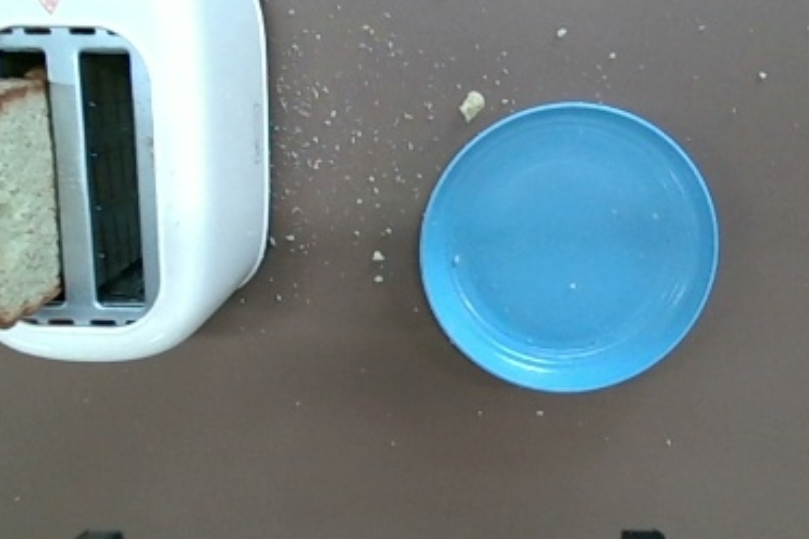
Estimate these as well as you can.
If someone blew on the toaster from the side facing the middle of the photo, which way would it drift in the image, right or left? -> left
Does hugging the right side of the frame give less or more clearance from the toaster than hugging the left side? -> more
